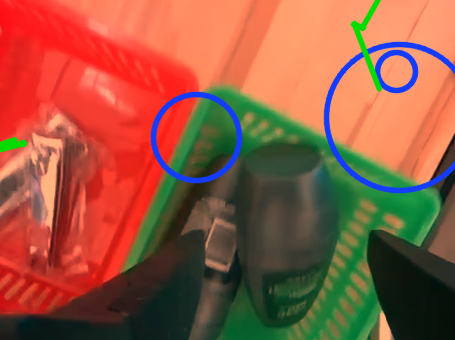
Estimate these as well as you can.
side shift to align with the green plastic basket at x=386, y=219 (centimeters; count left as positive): -5
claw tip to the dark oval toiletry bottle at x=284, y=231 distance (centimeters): 3
